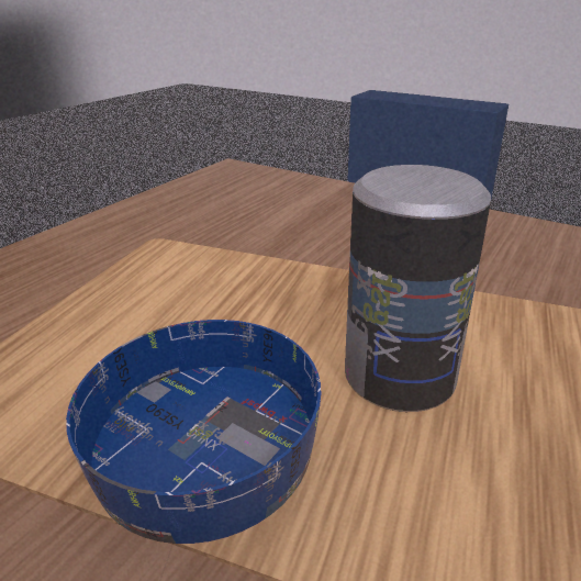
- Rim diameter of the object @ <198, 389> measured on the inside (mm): 115 mm
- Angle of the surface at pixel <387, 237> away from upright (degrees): 0 deg
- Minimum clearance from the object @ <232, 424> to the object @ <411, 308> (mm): 27 mm
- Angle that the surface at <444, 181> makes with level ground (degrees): 0 deg
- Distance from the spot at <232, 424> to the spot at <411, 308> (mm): 111 mm
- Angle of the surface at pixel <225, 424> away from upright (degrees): 90 deg
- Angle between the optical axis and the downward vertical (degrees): 59 deg
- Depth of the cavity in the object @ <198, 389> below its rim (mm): 31 mm
